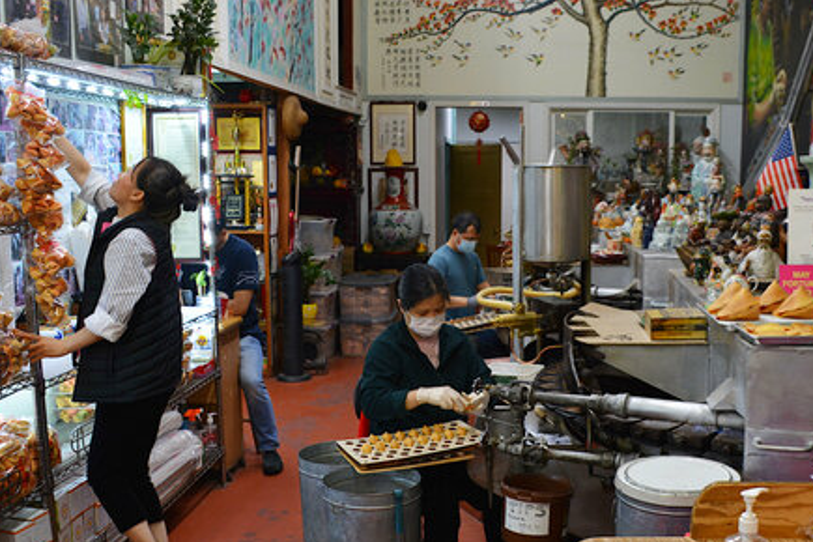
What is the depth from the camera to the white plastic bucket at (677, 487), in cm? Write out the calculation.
Edges: (613, 479), (740, 479)
True size across the view ~ 36.0 cm
Size in pixels = 740 - 613 = 127 px
Focal length ~ 940 px
Distance = focal length * true size / size in pixels = 940 * 36.0 / 127 = 266.5 cm
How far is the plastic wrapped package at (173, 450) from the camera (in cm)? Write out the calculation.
Edges: (149, 463), (200, 439)
True size across the view ~ 27.9 cm
Size in pixels = sqrt((200 - 149)**2 + (463 - 439)**2) = 56 px
Distance = focal length * true size / size in pixels = 940 * 27.9 / 56 = 468.3 cm
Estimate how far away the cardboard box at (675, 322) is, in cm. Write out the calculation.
Edges: (643, 324), (708, 324)
True size across the view ~ 22.6 cm
Size in pixels = 708 - 643 = 65 px
Distance = focal length * true size / size in pixels = 940 * 22.6 / 65 = 326.8 cm
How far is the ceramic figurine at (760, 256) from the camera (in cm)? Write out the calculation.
Edges: (771, 232), (745, 278)
True size across the view ~ 19.2 cm
Size in pixels = sqrt((771 - 745)**2 + (278 - 232)**2) = 53 px
Distance = focal length * true size / size in pixels = 940 * 19.2 / 53 = 340.5 cm
